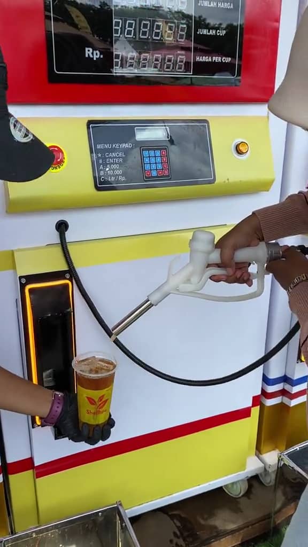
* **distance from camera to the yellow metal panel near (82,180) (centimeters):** 140.3
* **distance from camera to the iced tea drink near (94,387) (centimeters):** 138.0
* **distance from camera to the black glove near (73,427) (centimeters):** 145.7
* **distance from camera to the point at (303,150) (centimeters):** 164.1
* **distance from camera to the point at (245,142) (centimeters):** 153.0
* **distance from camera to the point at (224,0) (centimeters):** 143.6
